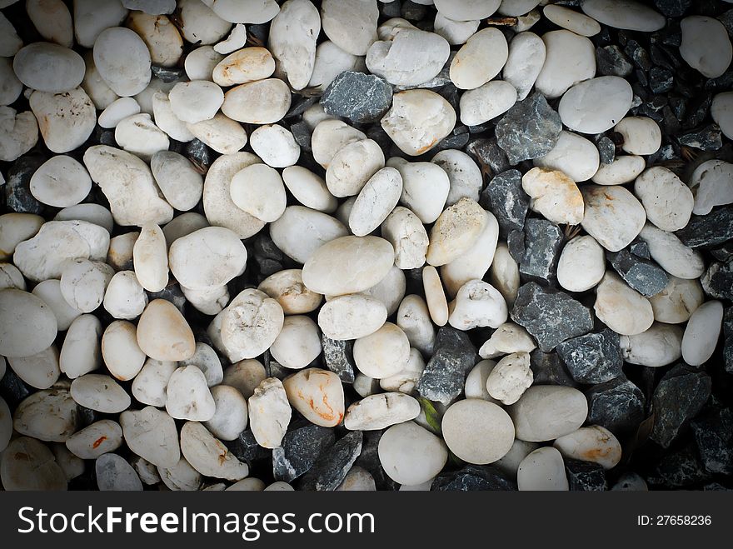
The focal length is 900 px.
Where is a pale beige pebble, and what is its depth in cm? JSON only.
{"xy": [348, 265], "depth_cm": 45.8}
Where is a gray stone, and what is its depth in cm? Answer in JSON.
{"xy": [550, 315], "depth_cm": 47.8}
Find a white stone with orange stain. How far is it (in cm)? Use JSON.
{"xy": [269, 412], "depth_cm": 46.4}
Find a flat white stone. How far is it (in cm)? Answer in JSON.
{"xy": [595, 104], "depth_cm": 47.9}
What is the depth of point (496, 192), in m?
0.49
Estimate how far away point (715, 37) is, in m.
0.47
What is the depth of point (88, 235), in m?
0.47
